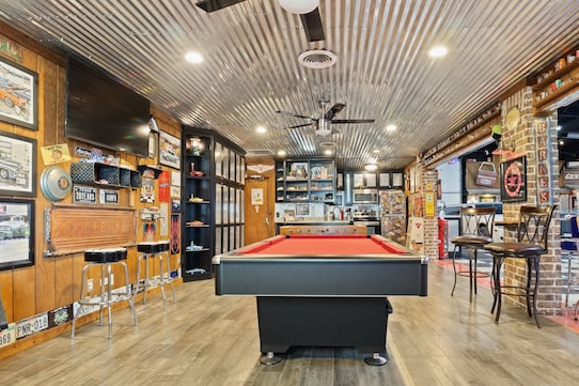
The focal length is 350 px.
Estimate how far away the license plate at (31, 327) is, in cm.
335.2
